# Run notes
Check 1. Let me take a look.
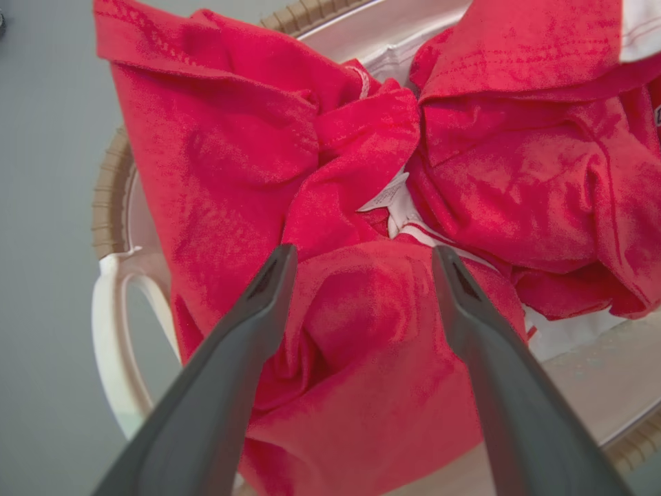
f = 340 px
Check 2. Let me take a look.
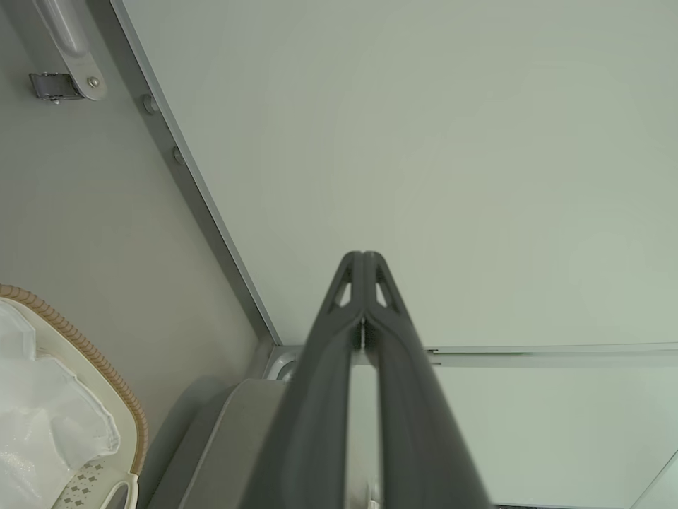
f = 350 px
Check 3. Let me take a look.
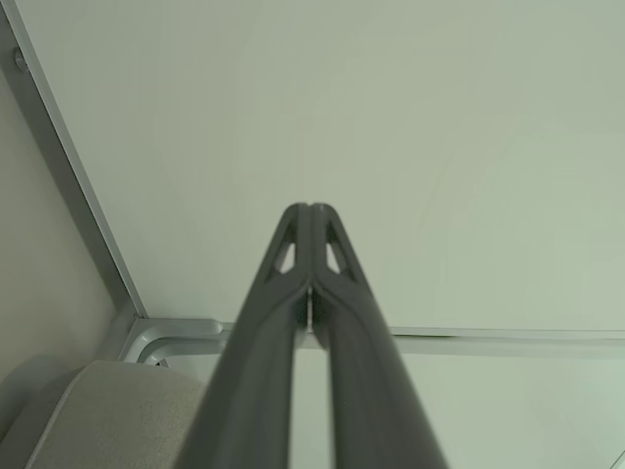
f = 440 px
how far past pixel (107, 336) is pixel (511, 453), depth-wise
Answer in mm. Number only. 216
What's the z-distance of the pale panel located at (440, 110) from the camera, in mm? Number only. 569
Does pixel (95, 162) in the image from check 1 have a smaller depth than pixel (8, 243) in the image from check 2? yes
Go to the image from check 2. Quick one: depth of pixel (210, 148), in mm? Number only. 617
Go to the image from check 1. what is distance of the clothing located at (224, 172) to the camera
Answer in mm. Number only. 128
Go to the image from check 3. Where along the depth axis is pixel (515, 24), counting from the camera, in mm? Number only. 488
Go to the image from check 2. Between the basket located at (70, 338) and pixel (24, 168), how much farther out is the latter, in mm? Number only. 90
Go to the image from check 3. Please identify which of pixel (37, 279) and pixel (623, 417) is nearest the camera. pixel (37, 279)
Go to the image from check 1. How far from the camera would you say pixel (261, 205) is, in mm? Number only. 145
